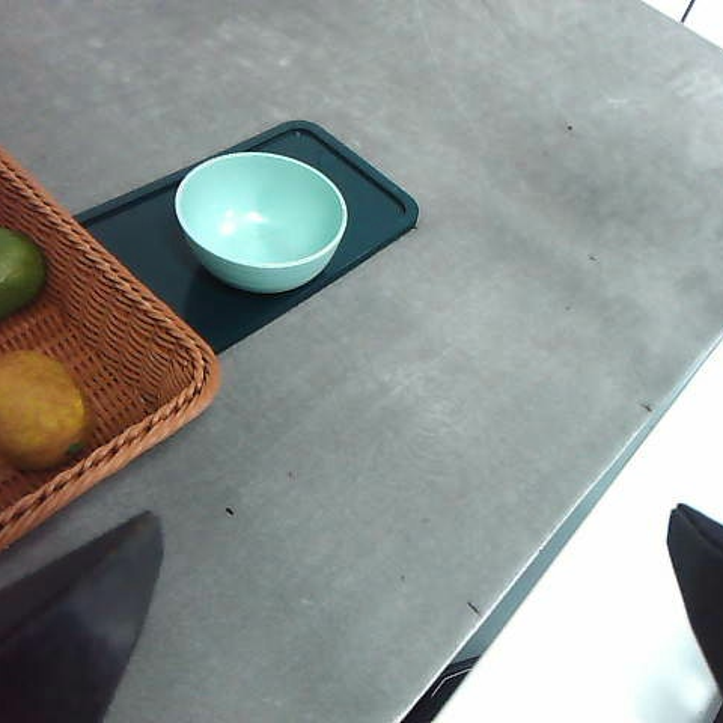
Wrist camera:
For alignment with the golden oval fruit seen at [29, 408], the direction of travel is left.
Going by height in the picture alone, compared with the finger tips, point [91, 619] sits lower.
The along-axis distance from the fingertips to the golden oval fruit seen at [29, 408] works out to 233 mm.
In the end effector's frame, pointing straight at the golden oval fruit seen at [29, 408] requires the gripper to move down.
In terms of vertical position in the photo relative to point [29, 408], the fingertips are further down.
